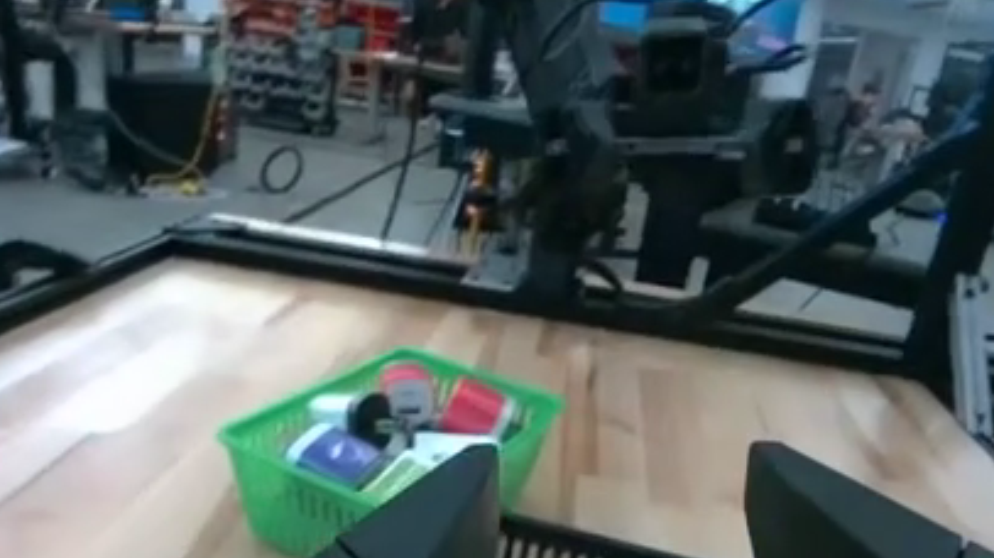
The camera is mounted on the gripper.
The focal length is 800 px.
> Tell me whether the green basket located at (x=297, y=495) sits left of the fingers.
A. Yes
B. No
A.
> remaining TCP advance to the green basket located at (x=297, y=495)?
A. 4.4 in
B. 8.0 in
B.
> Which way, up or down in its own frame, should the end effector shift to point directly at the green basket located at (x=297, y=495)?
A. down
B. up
A.
